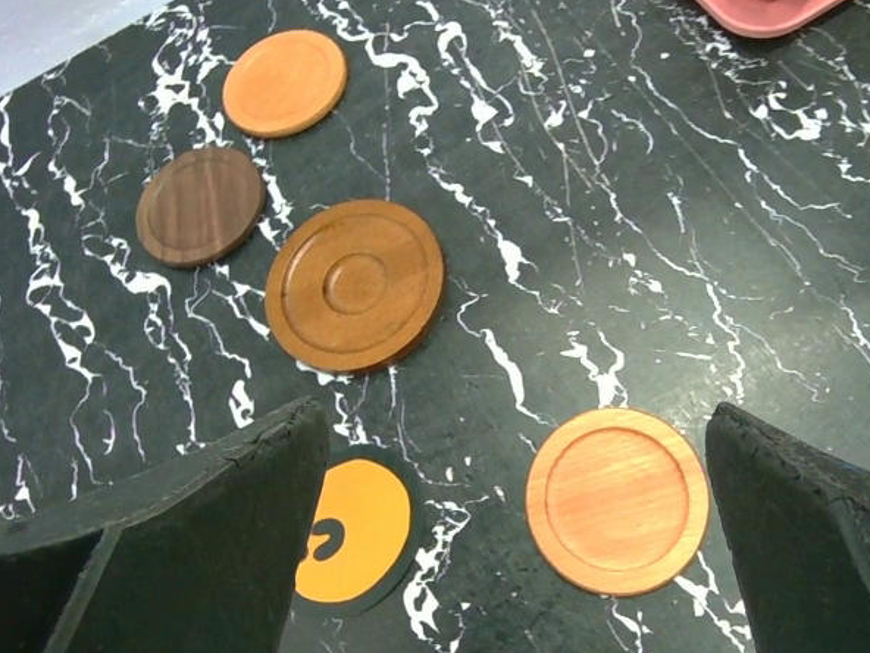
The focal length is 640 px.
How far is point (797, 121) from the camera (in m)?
0.374
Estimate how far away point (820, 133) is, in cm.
36.9
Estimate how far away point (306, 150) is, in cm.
42.4
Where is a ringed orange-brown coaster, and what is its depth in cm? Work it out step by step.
Pixel: (616, 478)
Edge pixels: (617, 409), (617, 594)
Size in pixels = 594 - 409 = 185 px
True size ≈ 8.8 cm
Depth = focal length · true size / size in pixels = 640 · 8.8 / 185 = 30.4 cm
